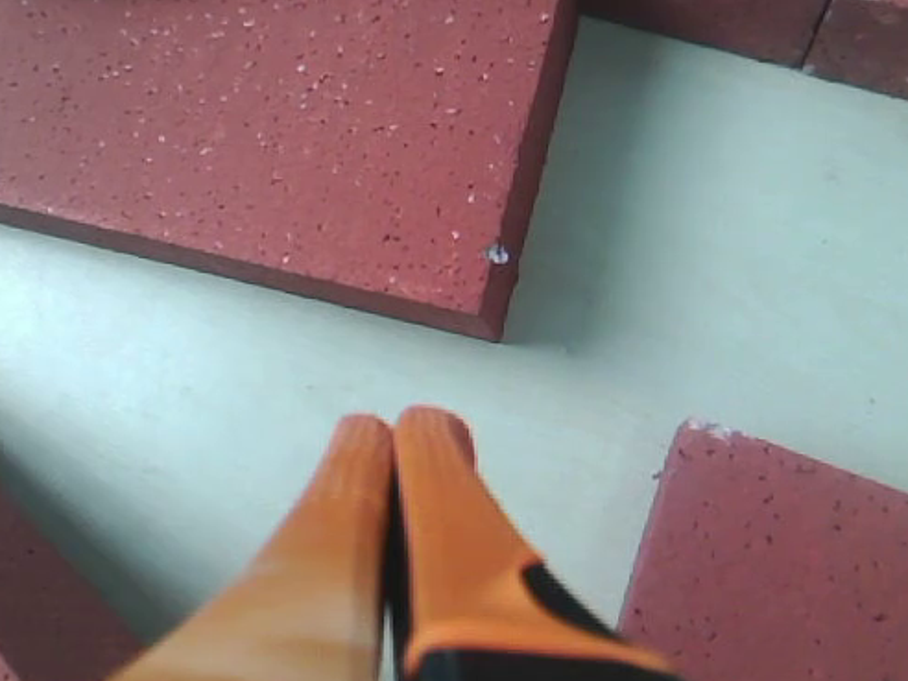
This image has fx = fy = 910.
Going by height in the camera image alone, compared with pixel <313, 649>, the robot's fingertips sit higher.
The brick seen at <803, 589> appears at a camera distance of 8.3 inches.
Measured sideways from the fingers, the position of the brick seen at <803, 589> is 3.7 inches right.
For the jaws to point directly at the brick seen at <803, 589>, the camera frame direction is down.
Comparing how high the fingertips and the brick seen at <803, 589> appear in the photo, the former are higher.
